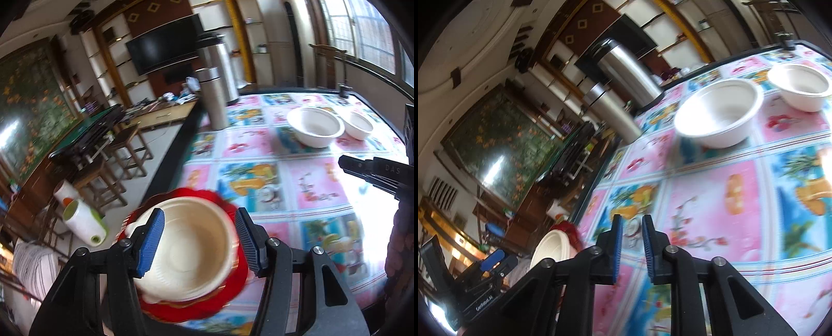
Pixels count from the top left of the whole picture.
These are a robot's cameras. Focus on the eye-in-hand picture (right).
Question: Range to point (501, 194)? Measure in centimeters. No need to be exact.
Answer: roughly 216 centimeters

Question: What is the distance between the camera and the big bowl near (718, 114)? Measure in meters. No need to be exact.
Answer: roughly 0.24 meters

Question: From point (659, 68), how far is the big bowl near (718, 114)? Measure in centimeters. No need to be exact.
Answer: roughly 228 centimeters

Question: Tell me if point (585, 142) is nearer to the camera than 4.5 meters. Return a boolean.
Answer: true

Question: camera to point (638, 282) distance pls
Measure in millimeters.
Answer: roughly 165 millimeters

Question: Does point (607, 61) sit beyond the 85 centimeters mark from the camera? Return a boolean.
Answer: false

